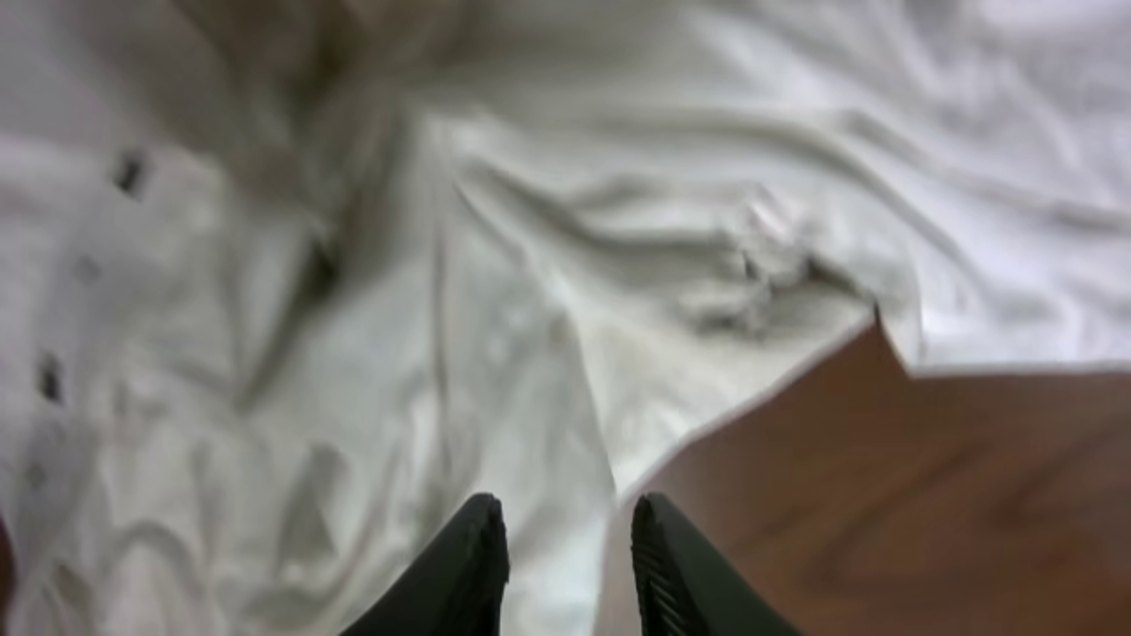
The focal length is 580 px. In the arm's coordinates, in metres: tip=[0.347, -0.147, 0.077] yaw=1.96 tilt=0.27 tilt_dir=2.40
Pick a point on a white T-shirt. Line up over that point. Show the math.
White T-shirt: pixel (532, 265)
Spot straight below the gripper: (501, 345)
Error right in the picture: about 0.009 m
Error up in the picture: about 0.023 m
Picture right, in the arm's axes = (cos(yaw), sin(yaw)) = (cos(1.96), sin(1.96)) = (-0.379, 0.925)
Picture up, in the arm's axes = (-sin(yaw), cos(yaw)) = (-0.925, -0.379)
Move = error right * picture right + error up * picture up = 0.009 * (-0.379, 0.925) + 0.023 * (-0.925, -0.379) = (-0.025, 0.000) m
Target = tip + move = (0.347, -0.147) + (-0.025, 0.000) = (0.322, -0.147) m
Length of the move = sqrt((-0.025)^2 + 0.000^2) = 0.025 m
Lined up before the move (within 0.02 m)? 0.025 >= 0.02, so no
